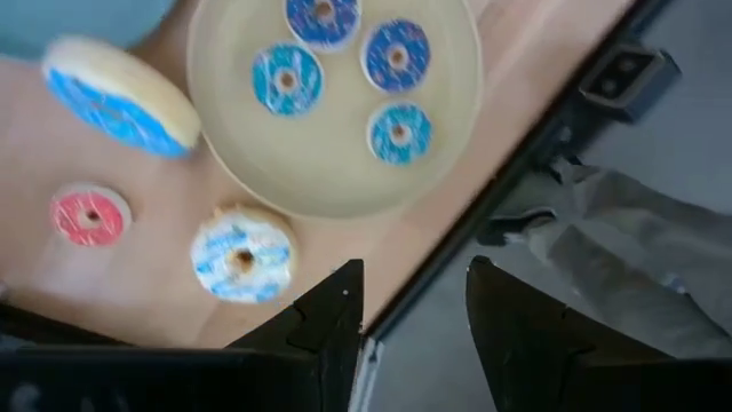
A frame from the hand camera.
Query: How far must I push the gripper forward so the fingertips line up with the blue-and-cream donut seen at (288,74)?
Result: 6.5 in
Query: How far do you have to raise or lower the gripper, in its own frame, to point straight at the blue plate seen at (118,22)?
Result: 3.4 in up
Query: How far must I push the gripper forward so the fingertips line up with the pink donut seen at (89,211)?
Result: 6.1 in
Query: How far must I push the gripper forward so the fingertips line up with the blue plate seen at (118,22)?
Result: 6.3 in
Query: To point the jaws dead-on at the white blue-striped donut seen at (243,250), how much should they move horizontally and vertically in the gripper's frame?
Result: 4.4 in left, 2.9 in down
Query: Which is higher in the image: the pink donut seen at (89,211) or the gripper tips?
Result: the pink donut seen at (89,211)
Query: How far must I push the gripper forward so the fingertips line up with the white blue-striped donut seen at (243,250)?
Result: 6.6 in
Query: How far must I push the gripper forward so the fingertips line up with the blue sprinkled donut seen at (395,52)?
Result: 6.9 in
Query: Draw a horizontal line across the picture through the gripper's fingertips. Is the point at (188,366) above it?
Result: no
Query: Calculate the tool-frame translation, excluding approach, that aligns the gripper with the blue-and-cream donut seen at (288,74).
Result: 2.5 in left, 2.2 in up
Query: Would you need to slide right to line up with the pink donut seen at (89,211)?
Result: no
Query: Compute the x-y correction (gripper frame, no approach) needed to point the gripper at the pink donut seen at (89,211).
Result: 8.5 in left, 1.4 in down
